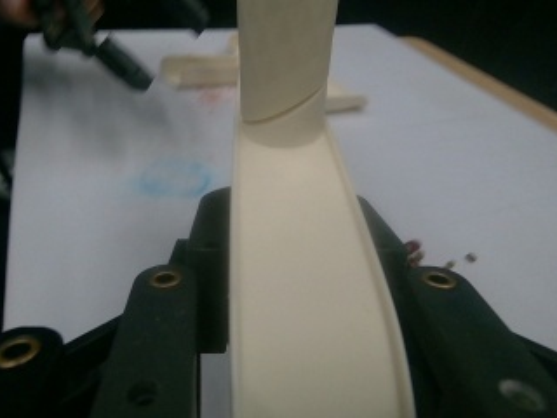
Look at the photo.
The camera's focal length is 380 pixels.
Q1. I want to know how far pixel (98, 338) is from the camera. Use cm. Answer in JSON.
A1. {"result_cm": 6.7}

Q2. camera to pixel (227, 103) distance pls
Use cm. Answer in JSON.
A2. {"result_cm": 36.0}

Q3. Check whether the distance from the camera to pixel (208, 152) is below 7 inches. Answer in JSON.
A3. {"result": false}

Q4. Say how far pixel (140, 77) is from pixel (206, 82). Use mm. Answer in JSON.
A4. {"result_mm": 127}

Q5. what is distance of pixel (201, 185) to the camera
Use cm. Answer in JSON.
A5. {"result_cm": 26.6}

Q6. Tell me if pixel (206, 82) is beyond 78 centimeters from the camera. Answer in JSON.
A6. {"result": false}

